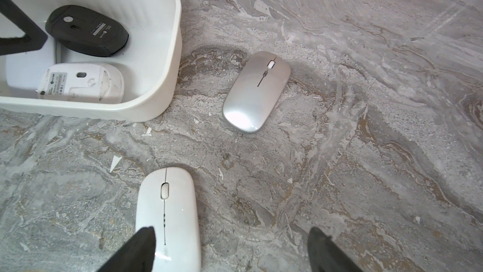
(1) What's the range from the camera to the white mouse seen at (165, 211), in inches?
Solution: about 7.5 in
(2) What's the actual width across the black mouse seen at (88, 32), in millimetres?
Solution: about 58 mm
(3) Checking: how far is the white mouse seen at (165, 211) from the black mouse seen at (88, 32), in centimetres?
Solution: about 23.2 cm
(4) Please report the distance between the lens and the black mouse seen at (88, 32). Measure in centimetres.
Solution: about 25.1 cm
